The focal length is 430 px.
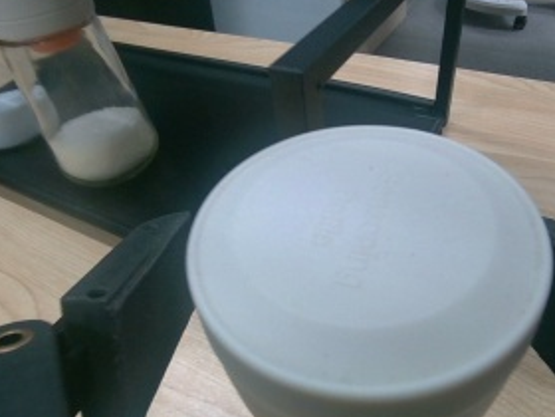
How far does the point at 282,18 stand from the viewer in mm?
1741

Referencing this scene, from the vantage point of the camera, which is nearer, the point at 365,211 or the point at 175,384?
the point at 365,211

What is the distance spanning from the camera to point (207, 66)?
422 mm

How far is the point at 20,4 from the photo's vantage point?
216mm

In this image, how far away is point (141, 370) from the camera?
72 millimetres

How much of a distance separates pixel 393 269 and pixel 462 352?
0.067 feet

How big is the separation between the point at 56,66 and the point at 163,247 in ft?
0.679

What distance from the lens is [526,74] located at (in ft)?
5.209

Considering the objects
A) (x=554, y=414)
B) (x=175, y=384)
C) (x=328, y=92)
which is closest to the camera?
(x=554, y=414)

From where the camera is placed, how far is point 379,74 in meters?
0.402

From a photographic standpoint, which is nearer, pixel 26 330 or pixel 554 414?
pixel 26 330

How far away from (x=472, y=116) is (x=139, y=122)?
25.1 cm

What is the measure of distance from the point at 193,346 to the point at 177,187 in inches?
4.49

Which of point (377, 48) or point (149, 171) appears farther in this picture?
point (377, 48)

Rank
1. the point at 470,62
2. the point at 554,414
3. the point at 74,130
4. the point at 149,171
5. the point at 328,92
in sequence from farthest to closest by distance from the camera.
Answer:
the point at 470,62 → the point at 328,92 → the point at 149,171 → the point at 74,130 → the point at 554,414

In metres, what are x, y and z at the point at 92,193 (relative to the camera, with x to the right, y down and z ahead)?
(-0.124, -0.010, 0.301)

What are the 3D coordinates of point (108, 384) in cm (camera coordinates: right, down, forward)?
(-2.5, 2.6, 6.7)

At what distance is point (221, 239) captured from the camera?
0.064 m

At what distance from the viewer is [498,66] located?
1651mm

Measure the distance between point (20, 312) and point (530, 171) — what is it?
0.329 m

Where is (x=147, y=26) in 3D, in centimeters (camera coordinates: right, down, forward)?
(-16.2, -22.8, 55.3)

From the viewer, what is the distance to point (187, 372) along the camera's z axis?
213 millimetres

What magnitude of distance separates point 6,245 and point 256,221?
11.32 inches
